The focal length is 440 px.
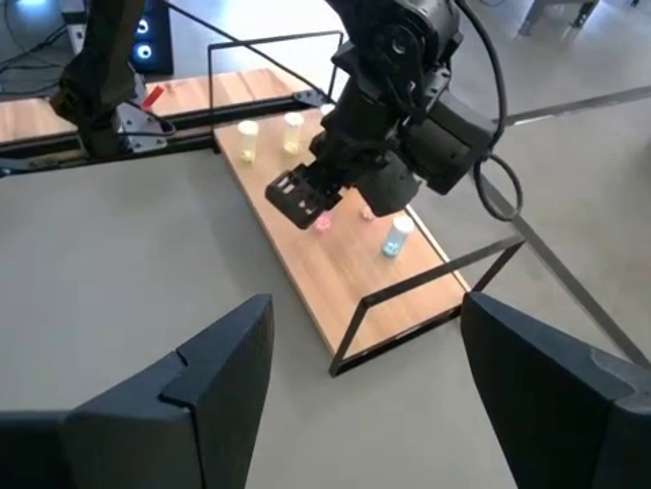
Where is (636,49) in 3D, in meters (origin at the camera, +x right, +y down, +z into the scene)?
(2.310, -1.443, 3.182)

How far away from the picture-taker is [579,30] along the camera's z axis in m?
3.23

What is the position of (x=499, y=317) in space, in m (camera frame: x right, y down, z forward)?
(0.035, 0.015, 0.088)

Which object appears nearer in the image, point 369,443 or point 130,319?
point 369,443

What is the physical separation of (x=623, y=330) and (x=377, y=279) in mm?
1586

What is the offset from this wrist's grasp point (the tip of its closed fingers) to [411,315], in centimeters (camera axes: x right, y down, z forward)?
(9.1, 6.8, 42.5)

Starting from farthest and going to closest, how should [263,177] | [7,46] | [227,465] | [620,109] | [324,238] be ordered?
[620,109] > [7,46] > [263,177] > [324,238] > [227,465]

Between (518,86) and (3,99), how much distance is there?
261.2 centimetres

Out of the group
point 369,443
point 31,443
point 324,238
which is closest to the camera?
point 31,443

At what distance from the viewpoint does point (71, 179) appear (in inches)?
24.79

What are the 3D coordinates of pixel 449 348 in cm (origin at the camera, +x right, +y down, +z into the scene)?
(16.0, 13.3, 56.5)

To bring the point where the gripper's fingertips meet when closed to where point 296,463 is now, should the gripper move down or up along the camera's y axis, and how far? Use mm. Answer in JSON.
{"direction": "down", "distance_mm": 209}

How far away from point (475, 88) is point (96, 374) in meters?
2.56

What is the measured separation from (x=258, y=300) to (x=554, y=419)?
0.209 feet

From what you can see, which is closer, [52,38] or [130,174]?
[130,174]

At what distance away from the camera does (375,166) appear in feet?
1.40

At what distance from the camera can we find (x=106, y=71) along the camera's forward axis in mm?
519

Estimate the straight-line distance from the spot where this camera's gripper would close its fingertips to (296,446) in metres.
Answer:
0.41

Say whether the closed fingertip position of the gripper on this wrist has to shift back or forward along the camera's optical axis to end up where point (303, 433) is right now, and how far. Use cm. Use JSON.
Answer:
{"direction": "forward", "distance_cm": 36.9}

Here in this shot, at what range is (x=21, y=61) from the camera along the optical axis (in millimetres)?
1860

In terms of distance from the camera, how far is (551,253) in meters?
1.86

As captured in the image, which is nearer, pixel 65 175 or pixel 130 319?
pixel 130 319

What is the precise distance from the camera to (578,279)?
5.896ft

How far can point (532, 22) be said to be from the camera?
9.995 ft

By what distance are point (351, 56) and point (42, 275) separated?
17.66 inches

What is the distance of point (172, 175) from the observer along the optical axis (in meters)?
0.67

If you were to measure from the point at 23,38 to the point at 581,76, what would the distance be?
312.4 cm
